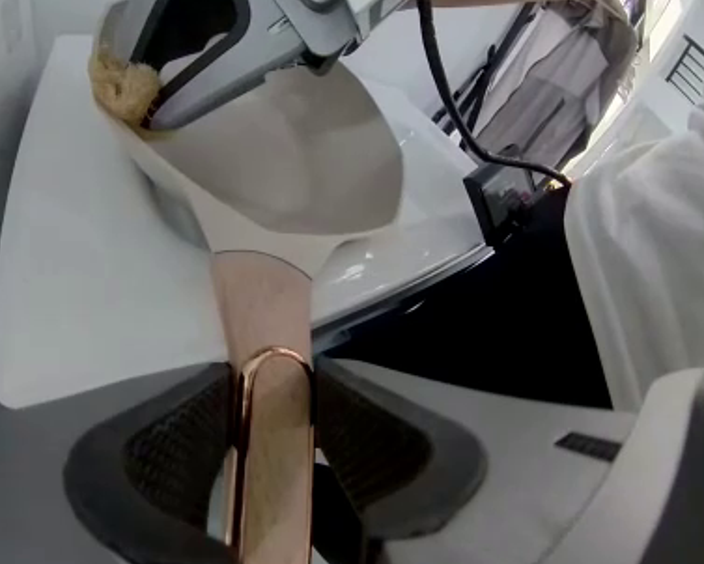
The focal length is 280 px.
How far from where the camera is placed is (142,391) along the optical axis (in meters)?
0.06

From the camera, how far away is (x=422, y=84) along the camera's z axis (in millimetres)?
636

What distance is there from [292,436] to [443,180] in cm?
47.5

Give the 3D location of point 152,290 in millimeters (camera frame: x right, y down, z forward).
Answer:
(-104, 9, 127)

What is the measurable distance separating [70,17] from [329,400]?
498 mm

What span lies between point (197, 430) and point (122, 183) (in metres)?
0.16

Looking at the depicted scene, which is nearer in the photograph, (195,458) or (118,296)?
(195,458)

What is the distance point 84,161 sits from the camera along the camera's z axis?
0.398 feet

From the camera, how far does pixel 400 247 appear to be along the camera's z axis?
0.29 metres

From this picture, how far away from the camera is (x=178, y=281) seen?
0.14 meters

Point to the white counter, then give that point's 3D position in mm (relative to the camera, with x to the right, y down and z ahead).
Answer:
(73, 282), at (-138, 8, 100)

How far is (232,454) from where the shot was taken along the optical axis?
9.2 cm

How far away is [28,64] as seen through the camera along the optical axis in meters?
0.12

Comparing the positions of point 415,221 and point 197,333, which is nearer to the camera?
point 197,333

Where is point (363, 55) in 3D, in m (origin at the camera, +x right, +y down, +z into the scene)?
(0.051, -0.464, 0.479)

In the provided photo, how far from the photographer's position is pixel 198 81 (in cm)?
10.4

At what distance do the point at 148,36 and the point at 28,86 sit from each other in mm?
302

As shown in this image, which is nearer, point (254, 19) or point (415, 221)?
point (254, 19)
